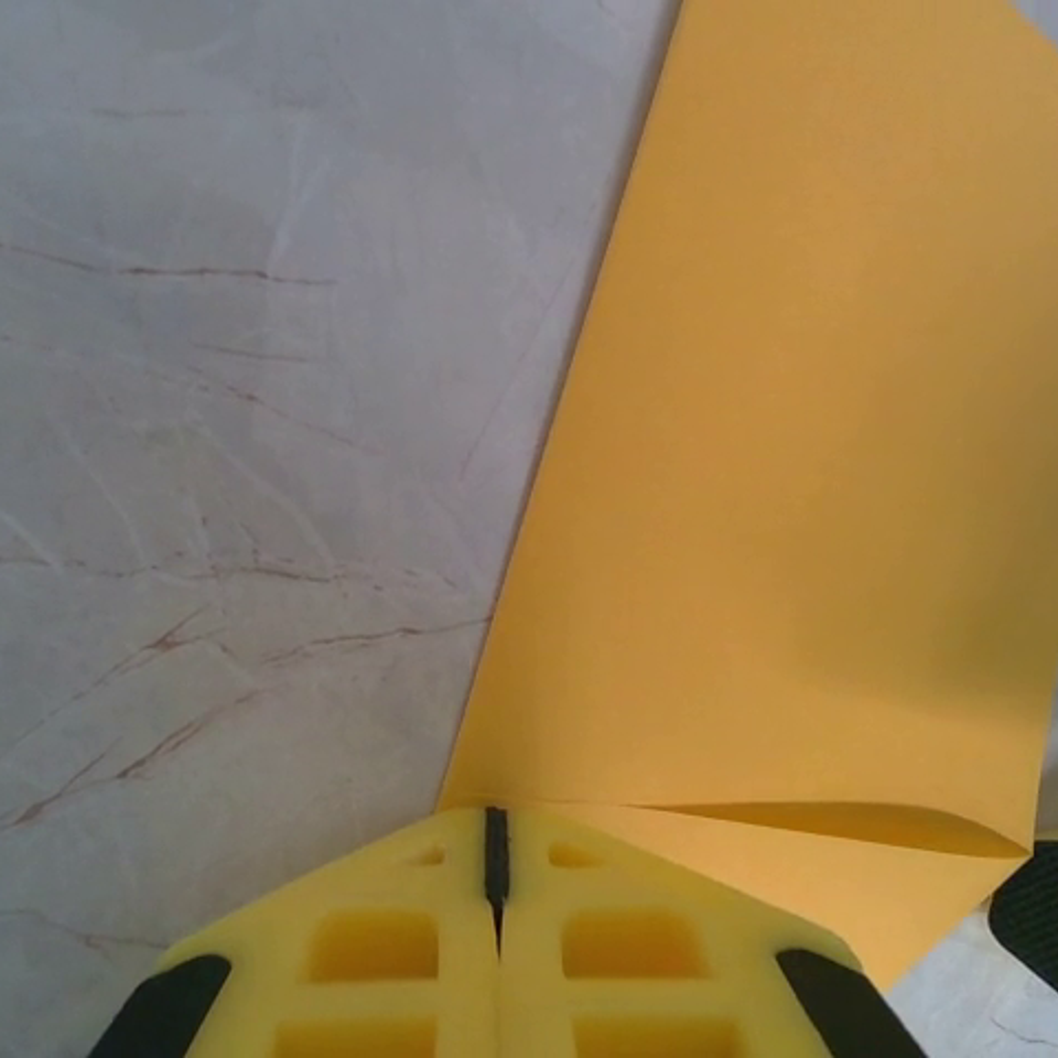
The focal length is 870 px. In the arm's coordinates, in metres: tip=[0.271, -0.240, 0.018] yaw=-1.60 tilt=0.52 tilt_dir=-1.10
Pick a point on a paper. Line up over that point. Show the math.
Paper: at (904, 285)
Going straight down, the gripper lands at: (490, 849)
Offset right in the image ≈ 0.054 m
Offset up in the image ≈ 0.061 m
Image right, in the arm's axes = (cos(yaw), sin(yaw)) = (cos(-1.60), sin(-1.60)) = (-0.029, -1.000)
Image up, in the arm's axes = (-sin(yaw), cos(yaw)) = (1.000, -0.029)
Move = offset right * image right + offset up * image up = 0.054 * (-0.029, -1.000) + 0.061 * (1.000, -0.029) = (0.059, -0.056) m
New position = tip + move = (0.271, -0.240) + (0.059, -0.056) = (0.330, -0.296) m
Distance to move = sqrt(0.059^2 + (-0.056)^2) = 0.081 m
Lined up already (within 0.02 m)? 0.081 >= 0.02, so no
